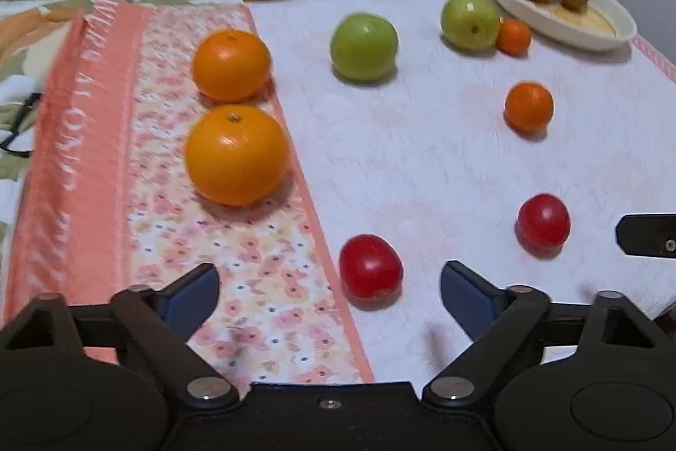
Q: Reading the picture downward from its upper edge, which comes last, the green apple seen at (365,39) or the red round fruit seen at (372,269)?
A: the red round fruit
Q: To slide the mandarin seen at (230,64) until it touches the green apple, which way, right or left, must the mandarin seen at (230,64) be pushed as seen in the image?
A: right
Q: Does dragging the mandarin seen at (230,64) rightward take it away from the middle of the image?
A: no
Q: Moving sideways at a steady speed, the cream plate seen at (609,24) would exit the picture slowest by heading which way, left or right?
A: left
